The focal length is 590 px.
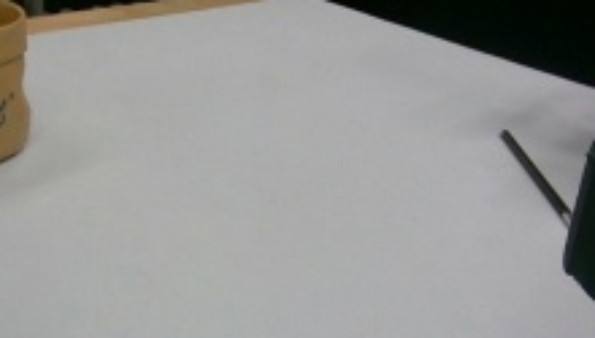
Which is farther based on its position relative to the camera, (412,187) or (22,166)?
(412,187)

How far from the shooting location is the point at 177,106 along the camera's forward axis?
40.6 centimetres

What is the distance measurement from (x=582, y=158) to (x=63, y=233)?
377 millimetres

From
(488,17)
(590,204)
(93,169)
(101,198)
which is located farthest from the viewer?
(488,17)

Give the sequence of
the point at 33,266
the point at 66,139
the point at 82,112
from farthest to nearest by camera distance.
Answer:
the point at 82,112, the point at 66,139, the point at 33,266

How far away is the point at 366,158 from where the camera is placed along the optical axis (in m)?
0.394

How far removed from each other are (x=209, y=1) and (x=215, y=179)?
474 millimetres

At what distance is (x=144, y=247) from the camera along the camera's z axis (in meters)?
0.266

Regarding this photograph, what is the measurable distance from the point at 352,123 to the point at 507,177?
0.359 feet

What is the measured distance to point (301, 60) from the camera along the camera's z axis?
54.1 cm

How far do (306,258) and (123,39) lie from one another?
1.032 feet

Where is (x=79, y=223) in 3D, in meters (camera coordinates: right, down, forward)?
(-0.104, 0.026, 0.271)

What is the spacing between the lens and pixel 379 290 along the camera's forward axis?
0.911 feet

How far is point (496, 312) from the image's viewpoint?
0.282 metres

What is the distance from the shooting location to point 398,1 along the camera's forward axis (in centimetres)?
134.9

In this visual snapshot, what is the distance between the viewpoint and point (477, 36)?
125.0cm

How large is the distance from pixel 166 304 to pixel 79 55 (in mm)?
287

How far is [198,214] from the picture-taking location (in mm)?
298

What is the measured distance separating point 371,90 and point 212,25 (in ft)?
0.612

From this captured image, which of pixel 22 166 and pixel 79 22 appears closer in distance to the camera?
pixel 22 166

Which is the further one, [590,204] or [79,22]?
[79,22]

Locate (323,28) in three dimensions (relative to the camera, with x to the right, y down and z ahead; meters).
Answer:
(0.027, -0.156, 0.651)

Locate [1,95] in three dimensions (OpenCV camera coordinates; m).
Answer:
(-0.149, -0.037, 0.278)
